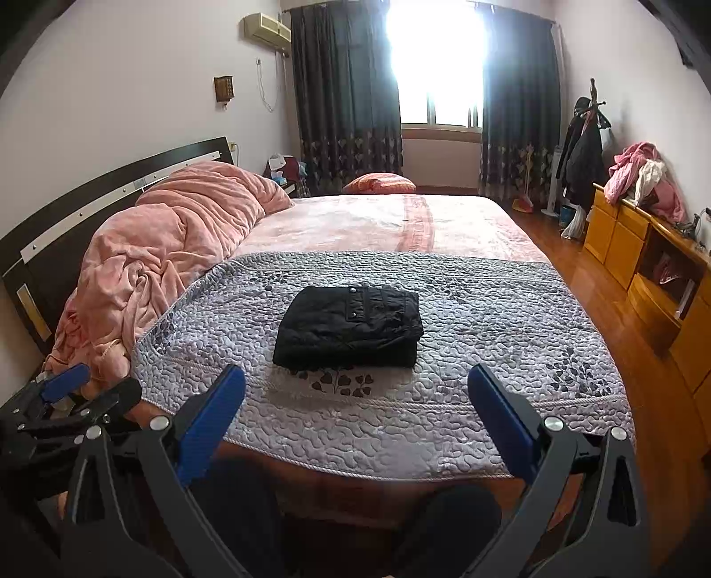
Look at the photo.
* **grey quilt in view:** 1
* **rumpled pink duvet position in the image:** <169, 240>
